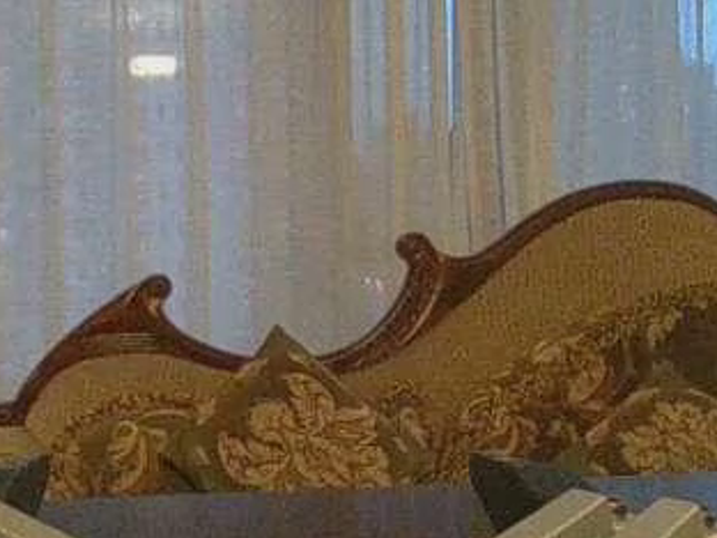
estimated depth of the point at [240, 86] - 2517mm
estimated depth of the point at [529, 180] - 2752mm
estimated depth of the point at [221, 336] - 2537mm
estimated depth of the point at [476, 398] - 1795mm
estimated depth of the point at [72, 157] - 2413mm
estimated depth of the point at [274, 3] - 2527mm
